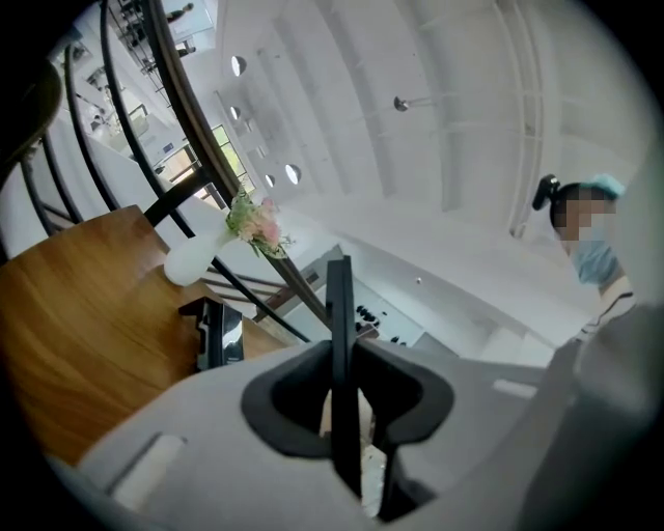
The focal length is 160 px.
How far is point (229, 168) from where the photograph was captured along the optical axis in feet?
1.490

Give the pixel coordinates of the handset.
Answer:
(215, 337)
